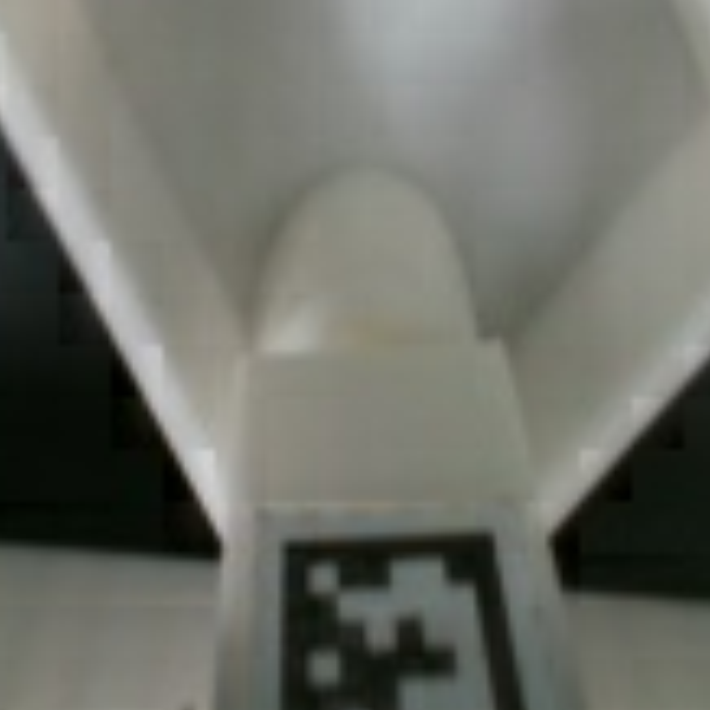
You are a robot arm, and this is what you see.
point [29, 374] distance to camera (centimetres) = 15.6
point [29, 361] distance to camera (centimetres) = 15.6
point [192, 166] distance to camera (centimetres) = 14.5
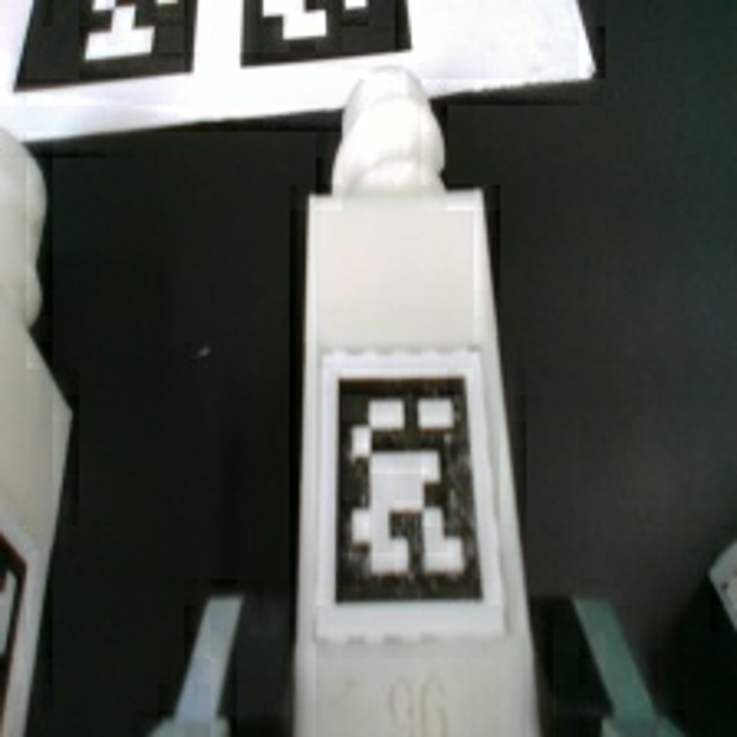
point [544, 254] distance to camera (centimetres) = 12.6
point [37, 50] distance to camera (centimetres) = 14.5
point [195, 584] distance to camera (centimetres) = 10.1
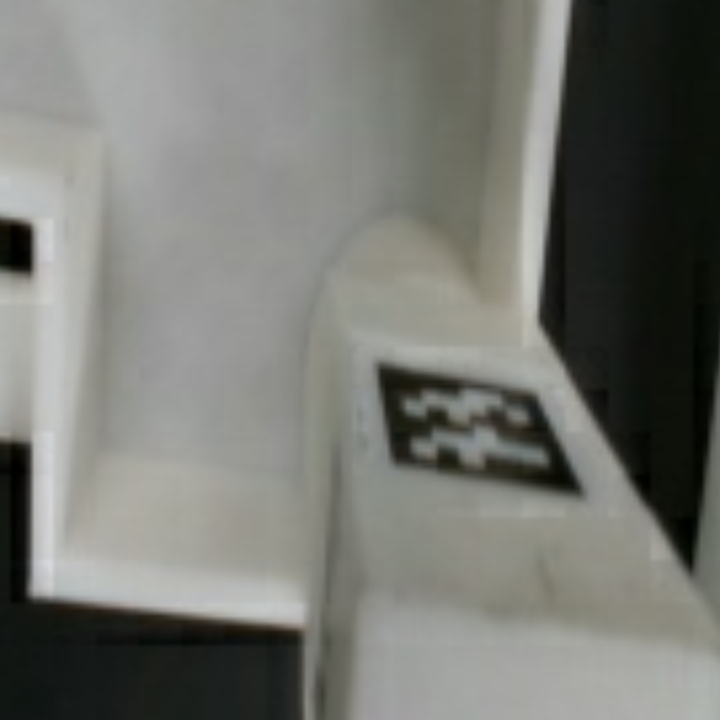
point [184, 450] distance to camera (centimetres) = 15.4
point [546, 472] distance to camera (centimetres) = 8.9
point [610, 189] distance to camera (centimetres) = 15.2
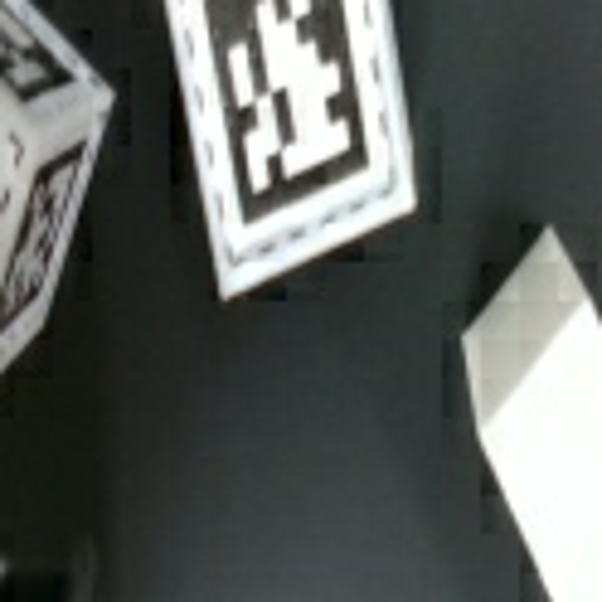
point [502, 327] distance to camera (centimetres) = 13.1
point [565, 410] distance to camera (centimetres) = 11.3
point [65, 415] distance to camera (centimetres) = 15.7
